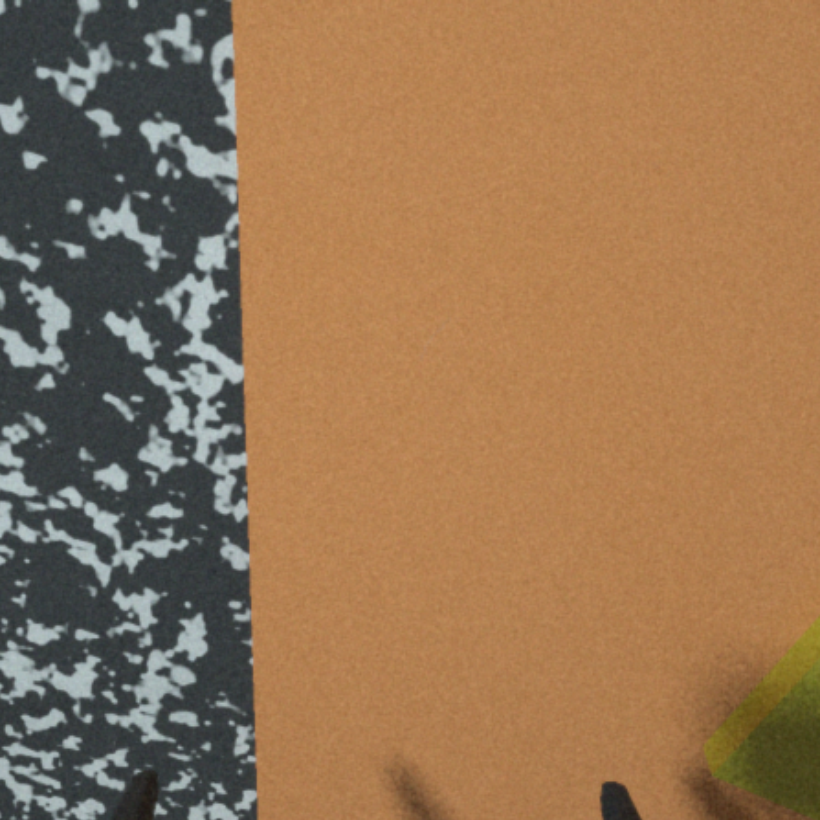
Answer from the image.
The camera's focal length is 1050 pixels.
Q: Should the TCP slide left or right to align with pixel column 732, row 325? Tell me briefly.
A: The answer is right.
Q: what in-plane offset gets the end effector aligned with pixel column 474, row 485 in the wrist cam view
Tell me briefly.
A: 1.6 centimeters to the right and 0.7 centimeters up, roughly.
